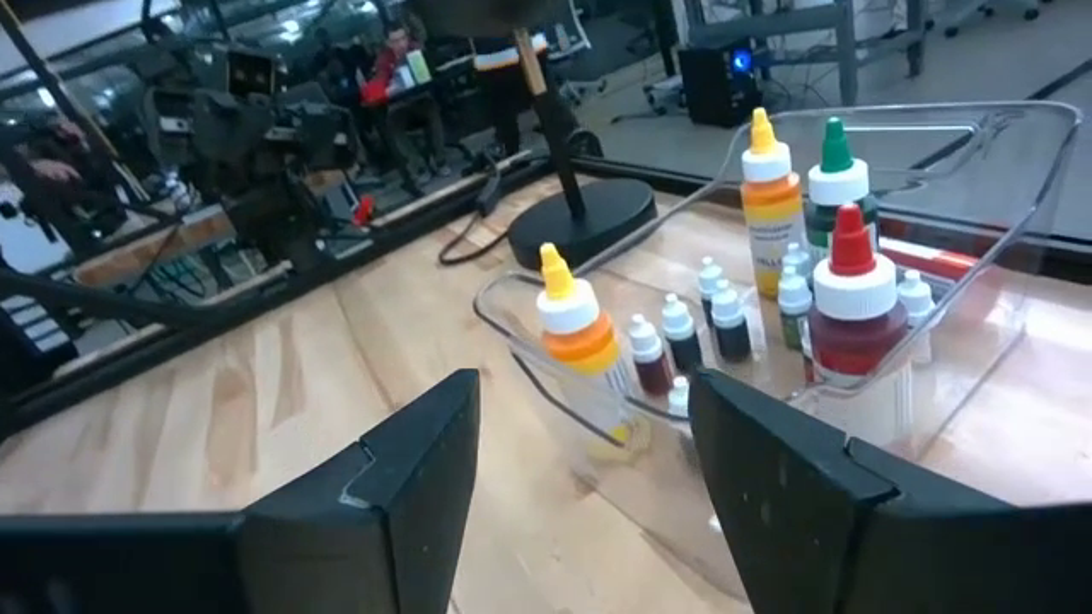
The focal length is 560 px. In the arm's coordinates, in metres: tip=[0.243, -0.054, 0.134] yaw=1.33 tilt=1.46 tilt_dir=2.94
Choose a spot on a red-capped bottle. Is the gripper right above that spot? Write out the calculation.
Red-capped bottle: pixel (859, 321)
Where the gripper would land: below the picture
Error right in the picture ≈ 0.089 m
Error up in the picture ≈ 0.093 m
Picture right, in the arm's axes = (cos(yaw), sin(yaw)) = (cos(1.33), sin(1.33)) = (0.238, 0.971)
Picture up, in the arm's axes = (-sin(yaw), cos(yaw)) = (-0.971, 0.238)
Move = error right * picture right + error up * picture up = 0.089 * (0.238, 0.971) + 0.093 * (-0.971, 0.238) = (-0.069, 0.109) m
New position = tip + move = (0.243, -0.054) + (-0.069, 0.109) = (0.174, 0.055) m
Distance to move = sqrt((-0.069)^2 + 0.109^2) = 0.129 m
Lined up (within 0.02 m)? 0.129 >= 0.02, so no
